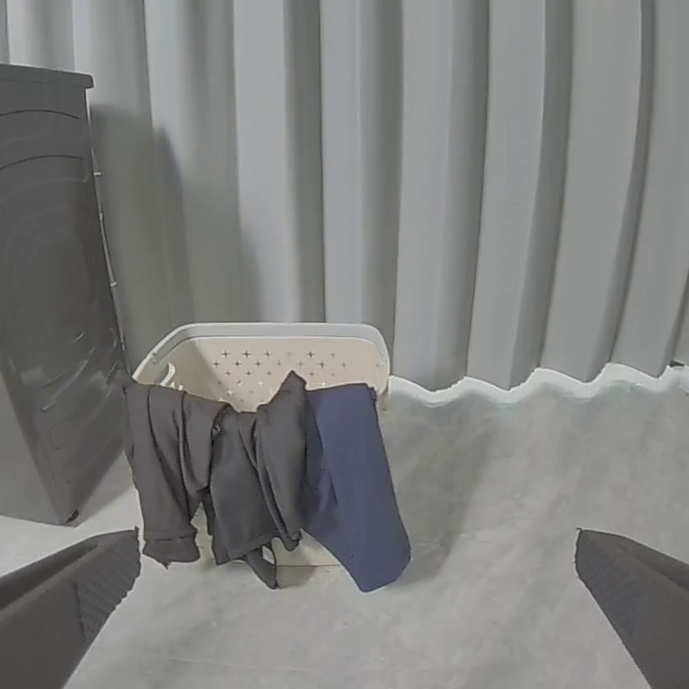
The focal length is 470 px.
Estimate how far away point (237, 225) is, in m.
1.160
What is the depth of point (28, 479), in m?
0.723
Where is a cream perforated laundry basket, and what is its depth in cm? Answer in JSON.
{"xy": [234, 365], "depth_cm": 86.5}
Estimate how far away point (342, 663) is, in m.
0.566
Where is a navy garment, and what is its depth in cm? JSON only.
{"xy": [349, 486], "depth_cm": 58.1}
